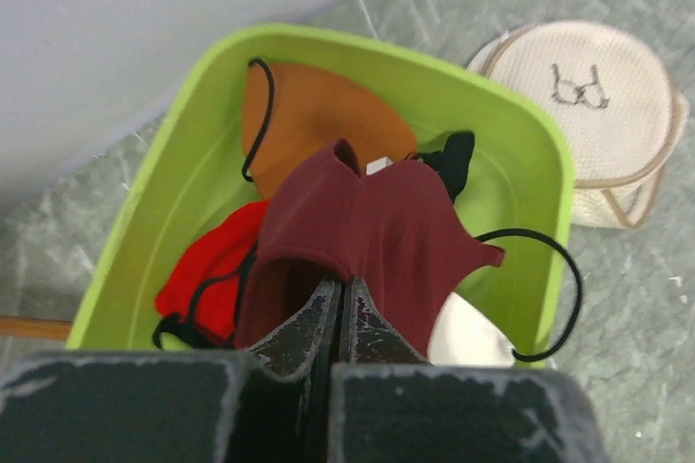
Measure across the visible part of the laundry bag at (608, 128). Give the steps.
True size ≈ 18.1 cm
Edge pixels: (538, 25), (655, 198)
Size in the image = sqrt((655 - 538)^2 + (198 - 25)^2) = 209 px
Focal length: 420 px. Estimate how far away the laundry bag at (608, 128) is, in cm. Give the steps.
Depth = focal length * true size / size in the image = 420 * 18.1 / 209 = 36.4 cm
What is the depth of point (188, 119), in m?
0.29
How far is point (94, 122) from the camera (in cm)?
33.3
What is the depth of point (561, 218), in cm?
27.2
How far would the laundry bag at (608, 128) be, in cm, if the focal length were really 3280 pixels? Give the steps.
Depth = focal length * true size / size in the image = 3280 * 18.1 / 209 = 284.1 cm
